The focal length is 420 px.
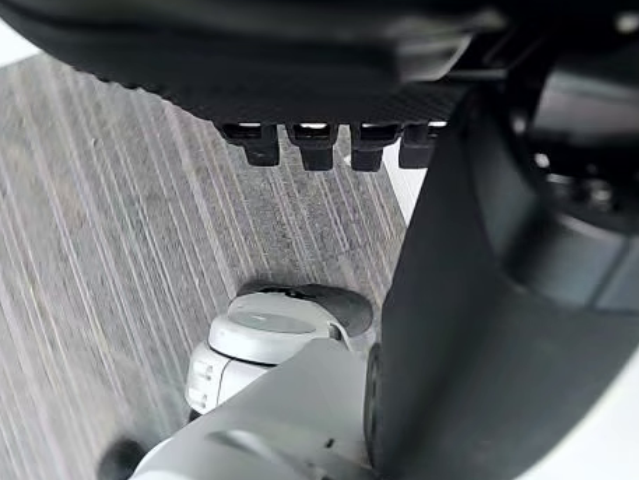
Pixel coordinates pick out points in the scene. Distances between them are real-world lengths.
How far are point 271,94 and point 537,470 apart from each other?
1.562 feet

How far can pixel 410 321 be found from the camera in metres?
0.066

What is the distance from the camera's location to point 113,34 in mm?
48

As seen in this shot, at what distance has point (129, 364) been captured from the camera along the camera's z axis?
2.006 ft

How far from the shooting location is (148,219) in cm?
61.8

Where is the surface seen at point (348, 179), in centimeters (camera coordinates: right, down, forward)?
(4.4, -8.8, 60.4)

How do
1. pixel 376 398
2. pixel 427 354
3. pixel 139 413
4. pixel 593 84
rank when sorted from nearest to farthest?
pixel 593 84, pixel 427 354, pixel 376 398, pixel 139 413

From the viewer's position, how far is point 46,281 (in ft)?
2.043

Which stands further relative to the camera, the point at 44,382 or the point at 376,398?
the point at 44,382

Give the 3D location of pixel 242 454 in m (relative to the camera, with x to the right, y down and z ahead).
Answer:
(-0.020, 0.055, 0.109)

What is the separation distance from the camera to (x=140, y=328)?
0.613 meters

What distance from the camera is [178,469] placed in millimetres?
104

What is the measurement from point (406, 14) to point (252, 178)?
0.582 metres

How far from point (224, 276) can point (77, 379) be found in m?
0.256

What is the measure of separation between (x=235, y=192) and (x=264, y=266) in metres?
0.116

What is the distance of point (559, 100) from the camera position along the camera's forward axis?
43 mm

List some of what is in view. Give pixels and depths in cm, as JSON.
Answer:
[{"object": "wood-grain floor", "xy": [9, 273], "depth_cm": 62.6}]

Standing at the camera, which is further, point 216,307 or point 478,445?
point 216,307
